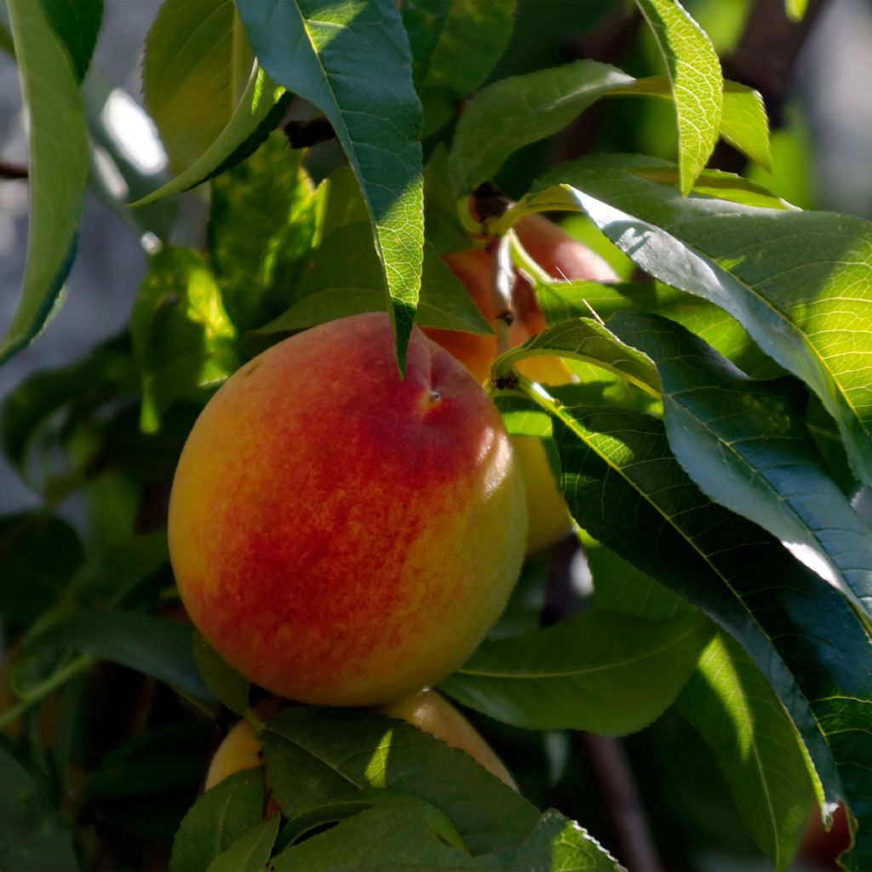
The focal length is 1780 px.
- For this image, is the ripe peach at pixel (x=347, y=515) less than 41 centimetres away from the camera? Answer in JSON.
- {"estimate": true}
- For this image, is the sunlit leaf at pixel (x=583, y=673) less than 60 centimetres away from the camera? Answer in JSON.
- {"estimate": true}
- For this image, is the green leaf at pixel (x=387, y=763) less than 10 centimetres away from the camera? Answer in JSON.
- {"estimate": false}
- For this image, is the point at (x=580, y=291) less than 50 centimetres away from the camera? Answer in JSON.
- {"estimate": true}
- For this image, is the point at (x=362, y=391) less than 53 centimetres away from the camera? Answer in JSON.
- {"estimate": true}
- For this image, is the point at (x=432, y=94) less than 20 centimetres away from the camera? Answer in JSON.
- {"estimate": false}
